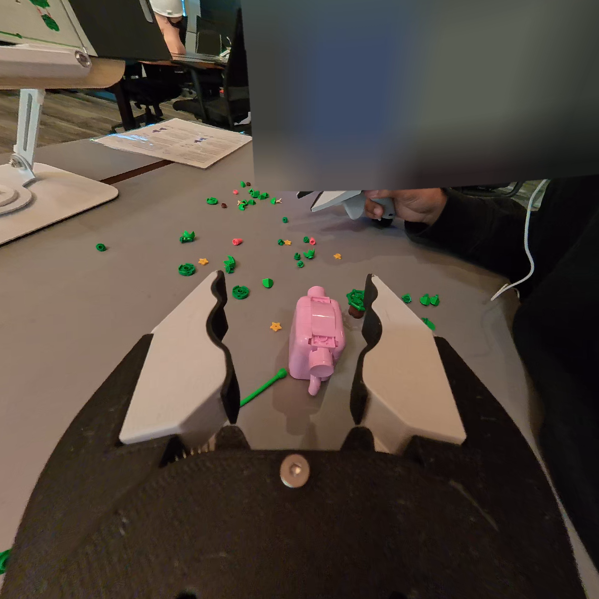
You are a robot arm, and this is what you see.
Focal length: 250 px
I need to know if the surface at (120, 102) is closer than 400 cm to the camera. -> Yes.
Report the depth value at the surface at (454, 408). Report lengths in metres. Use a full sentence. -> Along the camera's viewing axis, the surface at (454, 408) is 0.066 m out.
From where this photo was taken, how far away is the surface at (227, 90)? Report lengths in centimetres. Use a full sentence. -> Looking through the camera, the surface at (227, 90) is about 177.2 cm away.
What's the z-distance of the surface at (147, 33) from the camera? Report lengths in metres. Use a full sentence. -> The surface at (147, 33) has a depth from the camera of 0.303 m.
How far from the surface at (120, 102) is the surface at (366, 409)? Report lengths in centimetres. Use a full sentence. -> The distance of the surface at (366, 409) from the surface at (120, 102) is about 269.2 cm.
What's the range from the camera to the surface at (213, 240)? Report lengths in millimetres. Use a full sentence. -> In camera coordinates, the surface at (213, 240) has a depth of 307 mm.
